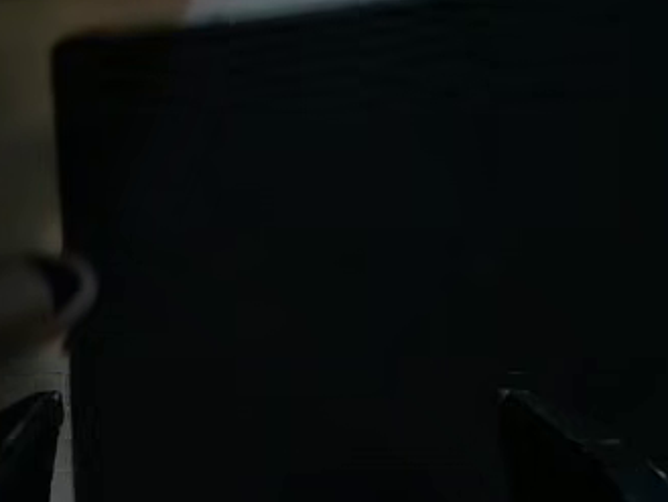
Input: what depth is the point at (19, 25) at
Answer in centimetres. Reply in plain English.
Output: Its depth is about 89.8 centimeters.
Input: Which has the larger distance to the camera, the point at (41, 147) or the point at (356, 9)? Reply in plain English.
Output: It's the point at (356, 9).
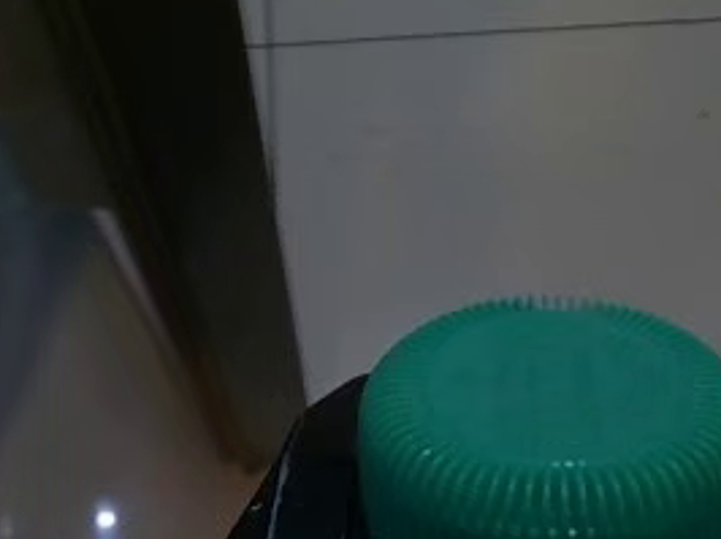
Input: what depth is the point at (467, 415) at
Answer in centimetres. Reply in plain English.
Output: Its depth is about 6.7 centimeters.
